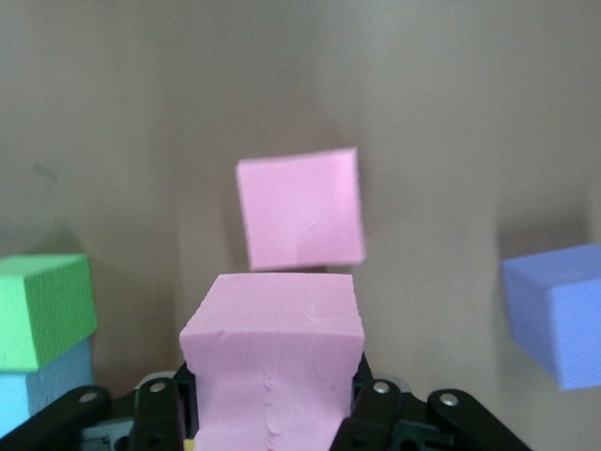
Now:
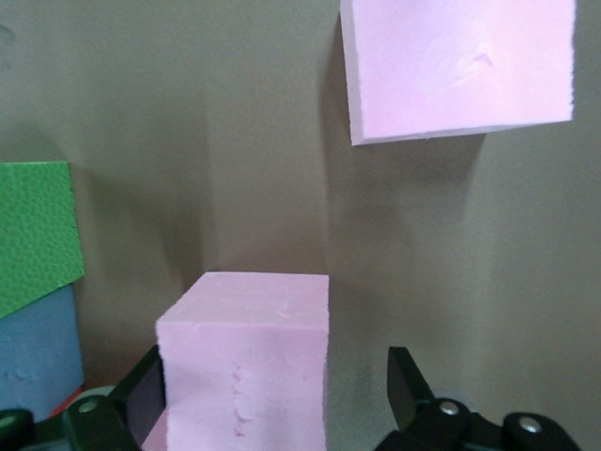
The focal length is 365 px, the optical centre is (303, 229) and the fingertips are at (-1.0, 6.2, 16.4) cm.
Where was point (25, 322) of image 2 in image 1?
[59, 364]
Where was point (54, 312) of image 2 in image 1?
[77, 356]
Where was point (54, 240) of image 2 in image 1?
[78, 307]
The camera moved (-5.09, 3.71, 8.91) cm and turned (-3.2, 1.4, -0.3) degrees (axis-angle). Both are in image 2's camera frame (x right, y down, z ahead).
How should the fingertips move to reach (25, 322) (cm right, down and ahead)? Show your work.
In image 1: (59, 364)
Lens distortion: small
Without the rotation = (59, 364) rotated by (3.2, -1.4, 0.3) degrees = (50, 342)
Parallax in x = 50 - 25 = 25 px
Pixels from centre = 50 - 303 = -253 px
Depth = (focal length × move right - pixels from centre × move ahead) / parallax = (365 × (-5.09) - (-253) × 8.91) / 25 = (-1857.85 - (-2254.23)) / 25 = 396.38 / 25 = 15.9 cm
Right of the camera = (x - centre x) × depth / focal length = (25 - 303) × 15.9 / 365 = -12.1 cm
Down from the camera = (y - centre y) × depth / focal length = (322 - 229) × 15.9 / 365 = 4.1 cm
From the fingertips = (right, down, depth) - fingertips = (-12.1, 4.1, 15.9) - (-1.0, 6.2, 16.4) = (-11.1, -2.1, -0.5) cm
Would closing now pinch that exact spot? no
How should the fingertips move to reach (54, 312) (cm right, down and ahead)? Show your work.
In image 1: (77, 356)
Lens distortion: small
Without the rotation = (77, 356) rotated by (3.2, -1.4, 0.3) degrees = (68, 334)
Parallax in y = 334 - 312 = 22 px
Pixels from centre = 334 - 229 = 105 px
Depth = (focal length × move down - pixels from centre × move ahead) / parallax = (365 × 3.71 - 105 × 8.91) / 22 = (1354.15 - 935.55) / 22 = 418.6 / 22 = 19.0 cm
Right of the camera ≈ -13.1 cm
Down from the camera ≈ 4.3 cm
From the fingertips = (right, down, depth) - fingertips = (-13.1, 4.3, 19.0) - (-1.0, 6.2, 16.4) = (-12.1, -1.9, 2.6) cm
Would closing now pinch that exact spot? no
